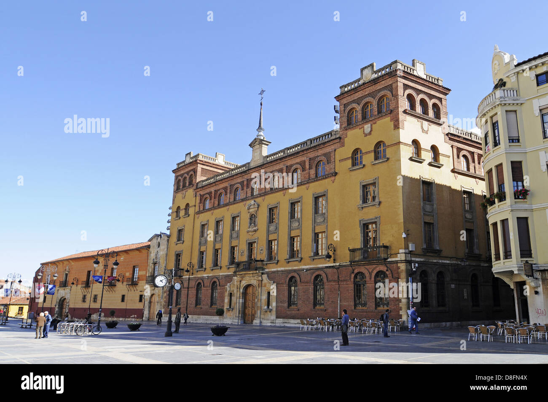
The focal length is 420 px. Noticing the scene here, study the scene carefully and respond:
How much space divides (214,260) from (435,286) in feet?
74.7

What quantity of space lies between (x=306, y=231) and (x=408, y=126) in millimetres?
11244

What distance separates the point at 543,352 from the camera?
50.0 ft

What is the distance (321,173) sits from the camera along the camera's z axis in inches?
1356

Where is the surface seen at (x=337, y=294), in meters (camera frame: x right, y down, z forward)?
(4.55, 6.72, 30.02)

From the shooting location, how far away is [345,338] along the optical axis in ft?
59.3

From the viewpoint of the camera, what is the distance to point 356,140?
31.6 m

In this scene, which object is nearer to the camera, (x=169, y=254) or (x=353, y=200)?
(x=353, y=200)

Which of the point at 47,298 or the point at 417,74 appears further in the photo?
the point at 47,298

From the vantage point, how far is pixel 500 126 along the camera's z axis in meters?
25.2

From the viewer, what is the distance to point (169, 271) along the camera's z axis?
48.0 metres

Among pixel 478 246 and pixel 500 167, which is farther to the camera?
pixel 478 246

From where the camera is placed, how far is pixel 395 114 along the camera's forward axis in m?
29.2

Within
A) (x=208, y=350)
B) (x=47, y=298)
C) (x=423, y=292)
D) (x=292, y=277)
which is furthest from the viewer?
(x=47, y=298)

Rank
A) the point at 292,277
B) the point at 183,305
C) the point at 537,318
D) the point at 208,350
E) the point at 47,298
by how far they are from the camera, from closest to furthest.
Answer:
the point at 208,350
the point at 537,318
the point at 292,277
the point at 183,305
the point at 47,298

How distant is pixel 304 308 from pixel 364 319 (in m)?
6.84

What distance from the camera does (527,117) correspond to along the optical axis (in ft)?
80.9

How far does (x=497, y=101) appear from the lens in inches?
999

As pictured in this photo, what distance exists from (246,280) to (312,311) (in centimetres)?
856

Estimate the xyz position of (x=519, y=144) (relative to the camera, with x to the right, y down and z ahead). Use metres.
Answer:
(14.52, -3.37, 24.73)

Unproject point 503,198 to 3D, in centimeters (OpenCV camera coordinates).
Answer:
(1359, -17, 2477)

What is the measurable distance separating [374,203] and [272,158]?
41.3ft

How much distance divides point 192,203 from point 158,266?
9.07 metres
